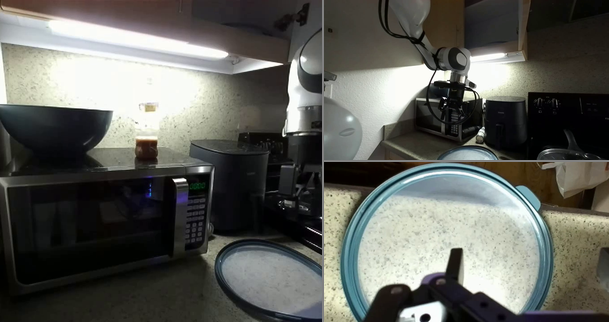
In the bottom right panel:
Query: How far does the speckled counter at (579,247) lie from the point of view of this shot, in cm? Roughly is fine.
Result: Around 38cm.
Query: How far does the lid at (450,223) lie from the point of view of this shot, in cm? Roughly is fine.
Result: Around 36cm.
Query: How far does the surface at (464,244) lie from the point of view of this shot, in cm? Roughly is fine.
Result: Around 37cm.
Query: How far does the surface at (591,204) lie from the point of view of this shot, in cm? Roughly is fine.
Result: Around 112cm.
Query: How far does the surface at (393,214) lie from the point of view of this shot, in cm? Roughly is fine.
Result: Around 36cm.
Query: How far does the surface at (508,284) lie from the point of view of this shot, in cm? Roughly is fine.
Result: Around 38cm.
